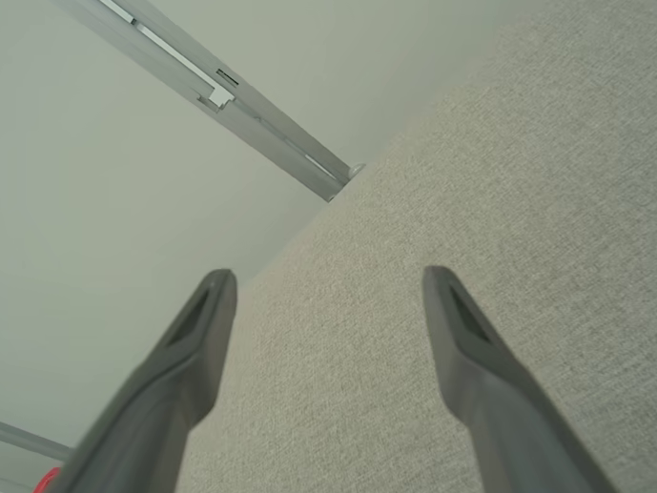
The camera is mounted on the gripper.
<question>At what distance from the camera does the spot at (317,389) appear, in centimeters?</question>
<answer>About 29.5 centimeters.</answer>
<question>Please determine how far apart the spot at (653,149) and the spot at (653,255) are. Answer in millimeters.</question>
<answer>It's about 55 millimeters.</answer>
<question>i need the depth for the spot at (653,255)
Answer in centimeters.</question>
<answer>I'd estimate 18.5 centimeters.</answer>
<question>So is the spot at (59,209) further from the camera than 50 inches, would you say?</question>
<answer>no</answer>
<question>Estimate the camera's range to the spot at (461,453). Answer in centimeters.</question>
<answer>It's about 20.1 centimeters away.</answer>
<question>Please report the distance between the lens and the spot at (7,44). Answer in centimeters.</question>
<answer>I'd estimate 57.3 centimeters.</answer>
